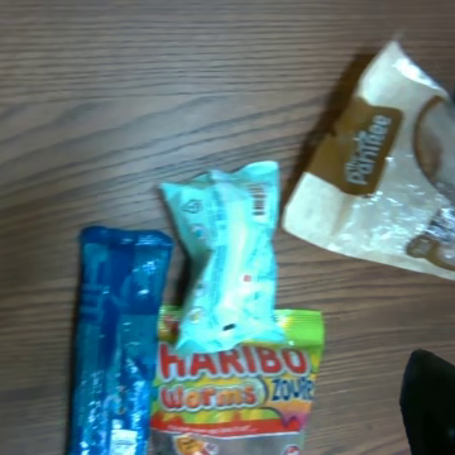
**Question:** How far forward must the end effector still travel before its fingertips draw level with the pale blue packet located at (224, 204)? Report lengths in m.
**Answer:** approximately 0.171 m

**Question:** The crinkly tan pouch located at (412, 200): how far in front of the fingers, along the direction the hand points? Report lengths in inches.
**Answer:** approximately 8.4 in

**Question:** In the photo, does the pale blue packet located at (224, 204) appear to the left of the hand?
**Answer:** no

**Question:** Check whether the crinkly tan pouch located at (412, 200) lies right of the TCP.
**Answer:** yes

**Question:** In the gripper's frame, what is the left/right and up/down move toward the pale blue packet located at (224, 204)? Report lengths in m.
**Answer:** 0.029 m to the right / 0.029 m down

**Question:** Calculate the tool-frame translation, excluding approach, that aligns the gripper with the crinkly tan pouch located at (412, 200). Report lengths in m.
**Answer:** 0.174 m to the right / 0.043 m down

